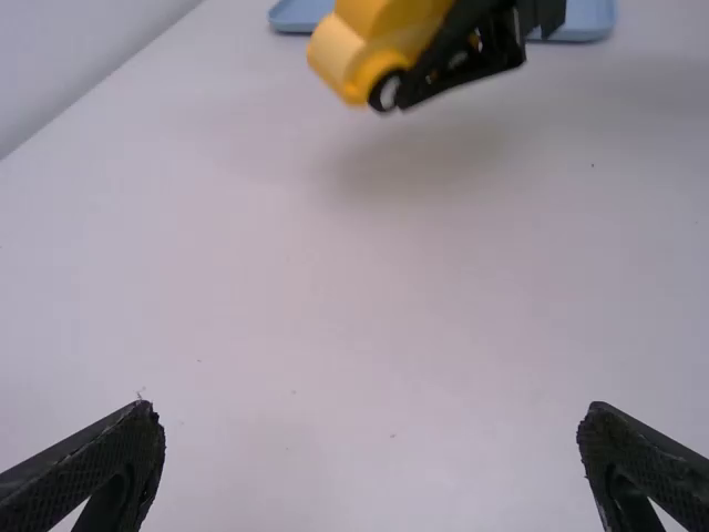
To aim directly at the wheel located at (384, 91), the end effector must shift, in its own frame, up.
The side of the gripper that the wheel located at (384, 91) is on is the right.
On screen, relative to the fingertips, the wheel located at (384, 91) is higher.
